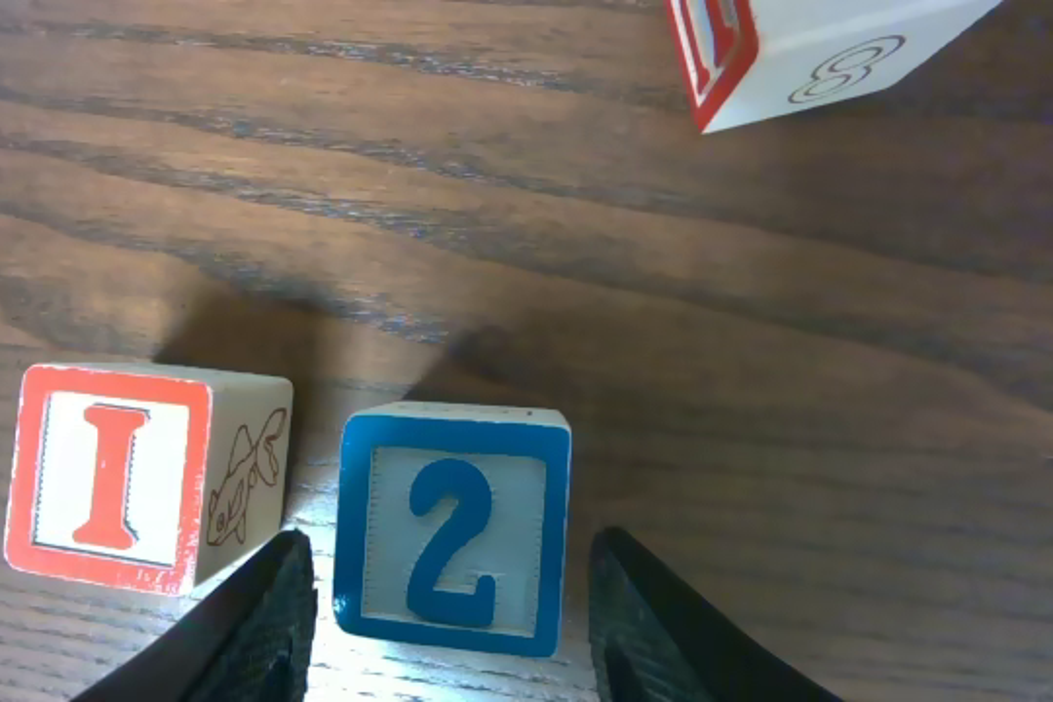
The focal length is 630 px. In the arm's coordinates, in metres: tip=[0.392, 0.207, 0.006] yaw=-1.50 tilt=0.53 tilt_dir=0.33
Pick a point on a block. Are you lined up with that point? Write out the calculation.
Block: at (151, 441)
Spot straight below the gripper: (441, 580)
Gap right in the image ≈ -0.038 m
Gap up in the image ≈ 0.022 m
Image right, in the arm's axes = (cos(yaw), sin(yaw)) = (cos(-1.50), sin(-1.50)) = (0.071, -0.997)
Image up, in the arm's axes = (-sin(yaw), cos(yaw)) = (0.997, 0.071)
Move = gap right × image right + gap up × image up = -0.038 × (0.071, -0.997) + 0.022 × (0.997, 0.071) = (0.019, 0.039) m
Goal = tip + move = (0.392, 0.207) + (0.019, 0.039) = (0.411, 0.246) m
Distance to move = √(0.019² + 0.039²) = 0.043 m
Lined up (within 0.02 m)? 0.043 ≥ 0.02, so no
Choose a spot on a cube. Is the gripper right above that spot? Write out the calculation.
Cube: at (784, 57)
Spot straight below the gripper: (441, 580)
Gap right in the image ≈ 0.046 m
Gap up in the image ≈ 0.072 m
Image right, in the arm's axes = (cos(yaw), sin(yaw)) = (cos(-1.50), sin(-1.50)) = (0.071, -0.997)
Image up, in the arm's axes = (-sin(yaw), cos(yaw)) = (0.997, 0.071)
Move = gap right × image right + gap up × image up = 0.046 × (0.071, -0.997) + 0.072 × (0.997, 0.071) = (0.075, -0.041) m
Goal = tip + move = (0.392, 0.207) + (0.075, -0.041) = (0.467, 0.166) m
Distance to move = √(0.075² + (-0.041)²) = 0.085 m
Lined up (within 0.02 m)? 0.085 ≥ 0.02, so no
